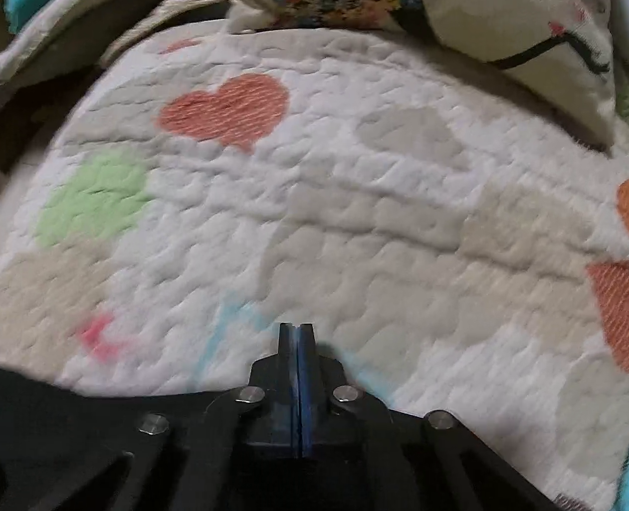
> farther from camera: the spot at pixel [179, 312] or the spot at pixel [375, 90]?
The spot at pixel [375, 90].
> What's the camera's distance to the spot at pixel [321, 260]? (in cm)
About 15.0 centimeters.
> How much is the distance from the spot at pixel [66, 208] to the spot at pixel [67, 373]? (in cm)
About 11.3 centimeters.
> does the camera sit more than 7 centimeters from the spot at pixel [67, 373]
Yes.
